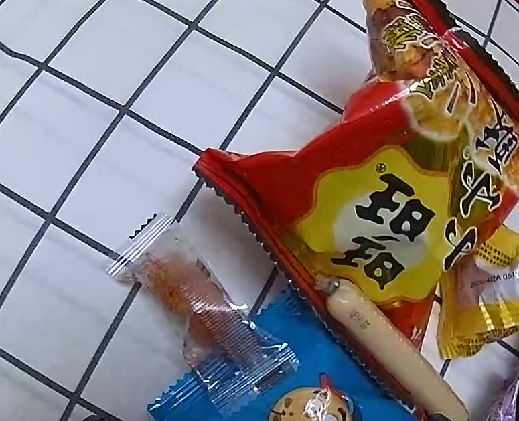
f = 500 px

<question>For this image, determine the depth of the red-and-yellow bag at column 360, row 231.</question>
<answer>About 14 cm.</answer>
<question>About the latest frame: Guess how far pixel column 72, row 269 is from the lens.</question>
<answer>About 16 cm.</answer>
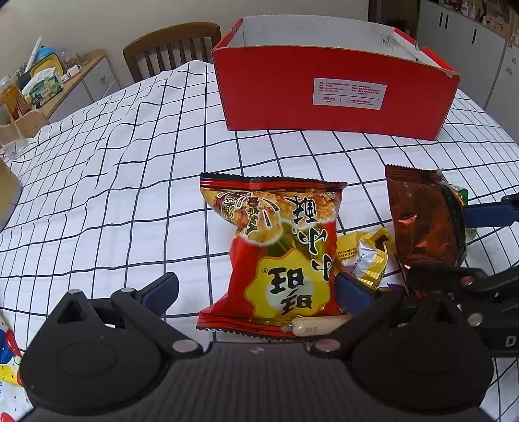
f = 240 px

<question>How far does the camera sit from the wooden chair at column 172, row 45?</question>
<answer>About 83 cm.</answer>
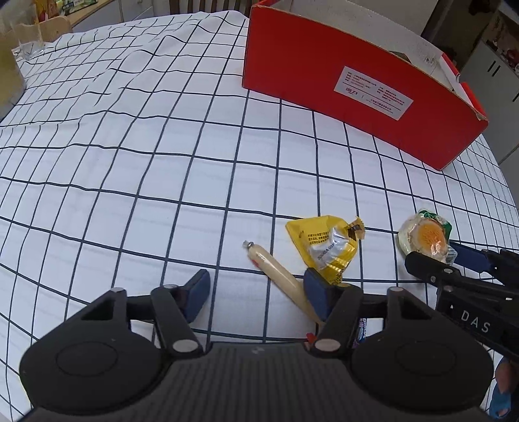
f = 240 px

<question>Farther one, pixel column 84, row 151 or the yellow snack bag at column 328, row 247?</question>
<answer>Pixel column 84, row 151.</answer>
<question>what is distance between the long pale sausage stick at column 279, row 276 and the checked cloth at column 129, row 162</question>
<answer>About 16 cm.</answer>
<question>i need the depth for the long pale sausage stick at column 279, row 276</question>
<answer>About 17 cm.</answer>
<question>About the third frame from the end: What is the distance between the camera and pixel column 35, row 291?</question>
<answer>About 15 cm.</answer>
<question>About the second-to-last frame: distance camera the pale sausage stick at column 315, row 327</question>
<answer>About 12 cm.</answer>
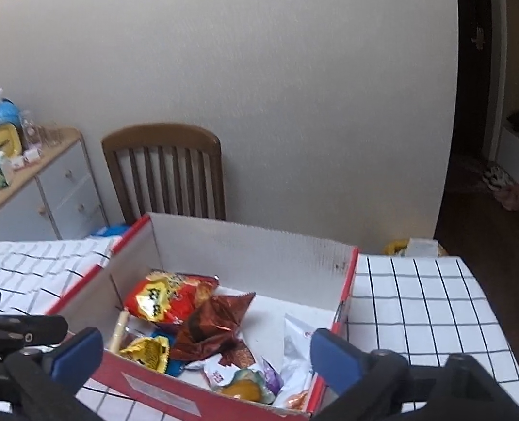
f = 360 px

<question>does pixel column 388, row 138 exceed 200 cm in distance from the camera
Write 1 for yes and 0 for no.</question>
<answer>0</answer>
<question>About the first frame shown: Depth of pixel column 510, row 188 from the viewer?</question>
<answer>About 15 cm.</answer>
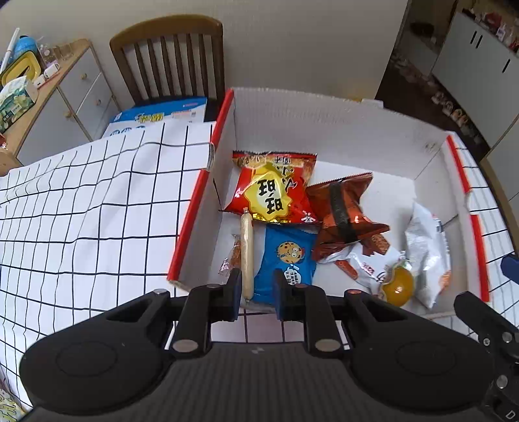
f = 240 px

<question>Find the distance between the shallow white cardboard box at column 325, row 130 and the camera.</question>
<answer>About 27 cm.</answer>
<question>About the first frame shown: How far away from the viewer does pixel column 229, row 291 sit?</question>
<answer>About 17 cm.</answer>
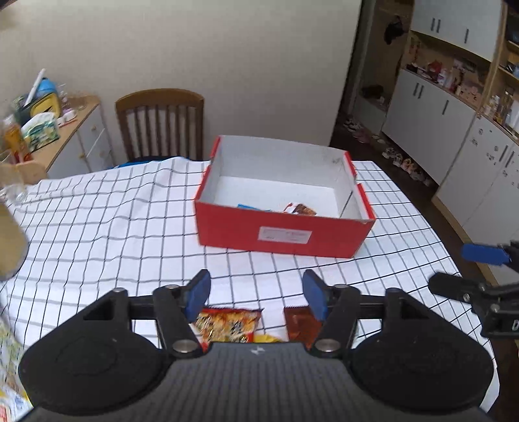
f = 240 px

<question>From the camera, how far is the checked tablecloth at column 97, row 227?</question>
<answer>About 41 cm.</answer>
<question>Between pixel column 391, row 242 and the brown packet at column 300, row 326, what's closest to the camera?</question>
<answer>The brown packet at column 300, row 326.</answer>
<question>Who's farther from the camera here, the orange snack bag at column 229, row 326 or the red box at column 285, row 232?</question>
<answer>The red box.</answer>
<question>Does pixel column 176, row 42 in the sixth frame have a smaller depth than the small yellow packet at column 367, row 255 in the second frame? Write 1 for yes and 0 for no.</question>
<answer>0</answer>
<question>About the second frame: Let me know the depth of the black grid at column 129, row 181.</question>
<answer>About 25 cm.</answer>
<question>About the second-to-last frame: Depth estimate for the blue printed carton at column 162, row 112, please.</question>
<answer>About 82 cm.</answer>
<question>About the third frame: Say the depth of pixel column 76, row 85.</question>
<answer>About 24 cm.</answer>
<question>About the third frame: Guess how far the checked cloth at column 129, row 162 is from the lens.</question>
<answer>About 20 cm.</answer>
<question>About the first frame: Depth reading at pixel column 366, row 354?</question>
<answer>About 15 cm.</answer>
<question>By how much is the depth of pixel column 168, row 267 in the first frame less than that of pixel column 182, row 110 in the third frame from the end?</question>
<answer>97 cm.</answer>
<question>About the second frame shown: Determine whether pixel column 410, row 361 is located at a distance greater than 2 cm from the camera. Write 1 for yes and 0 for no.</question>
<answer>1</answer>
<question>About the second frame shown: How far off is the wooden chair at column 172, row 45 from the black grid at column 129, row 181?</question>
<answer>About 94 cm.</answer>
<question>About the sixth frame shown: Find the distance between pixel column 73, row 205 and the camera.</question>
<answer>About 45 cm.</answer>
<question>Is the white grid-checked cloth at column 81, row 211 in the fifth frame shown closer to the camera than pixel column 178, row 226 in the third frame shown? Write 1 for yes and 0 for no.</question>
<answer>0</answer>
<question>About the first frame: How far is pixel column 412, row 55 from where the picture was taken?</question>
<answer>About 13 cm.</answer>
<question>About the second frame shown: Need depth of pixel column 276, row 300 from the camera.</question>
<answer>About 13 cm.</answer>
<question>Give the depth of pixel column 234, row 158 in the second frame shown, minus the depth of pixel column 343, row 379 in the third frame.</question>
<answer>21 cm.</answer>
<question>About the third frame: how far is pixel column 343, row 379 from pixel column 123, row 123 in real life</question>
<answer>About 27 cm.</answer>
